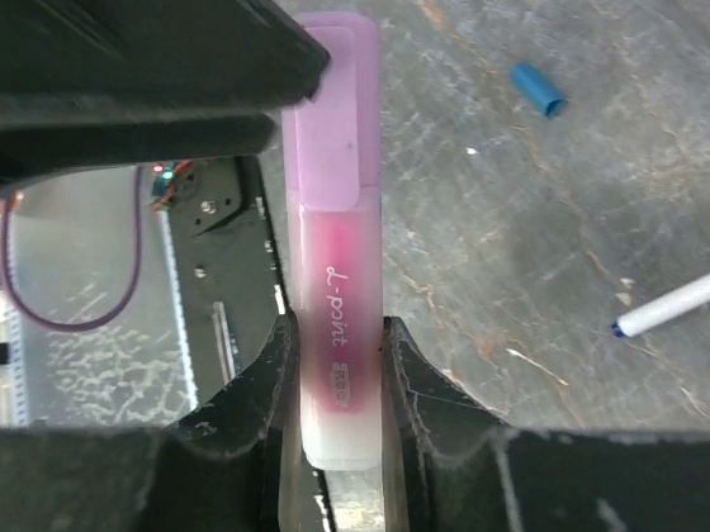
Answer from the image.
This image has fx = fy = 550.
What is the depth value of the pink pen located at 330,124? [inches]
Around 4.9in
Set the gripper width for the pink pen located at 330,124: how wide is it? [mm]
Around 22mm
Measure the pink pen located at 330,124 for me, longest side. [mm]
Around 115mm
